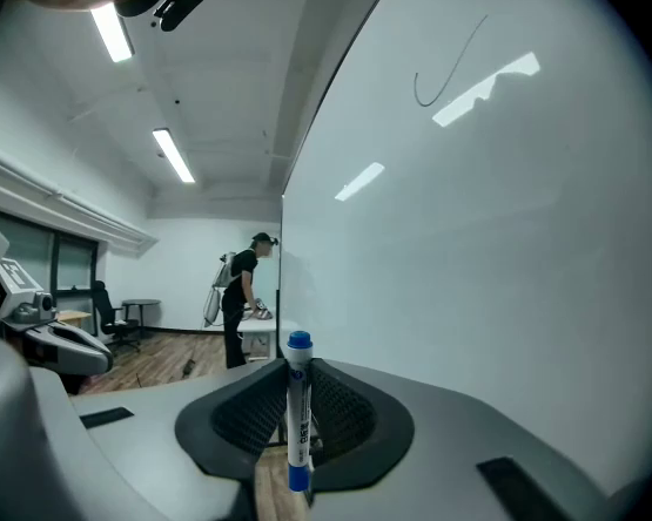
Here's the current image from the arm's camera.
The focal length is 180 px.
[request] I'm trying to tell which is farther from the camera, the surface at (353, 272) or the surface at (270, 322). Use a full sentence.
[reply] Between the surface at (353, 272) and the surface at (270, 322), the greater distance from the camera belongs to the surface at (270, 322).
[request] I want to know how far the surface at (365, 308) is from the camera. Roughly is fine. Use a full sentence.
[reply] Along the camera's viewing axis, the surface at (365, 308) is 9 in out.
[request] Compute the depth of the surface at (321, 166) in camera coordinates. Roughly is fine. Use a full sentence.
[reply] The distance from the camera to the surface at (321, 166) comes out to 17 in.
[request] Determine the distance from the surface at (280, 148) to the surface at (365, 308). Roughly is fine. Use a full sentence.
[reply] The actual distance between the surface at (280, 148) and the surface at (365, 308) is close to 131 in.
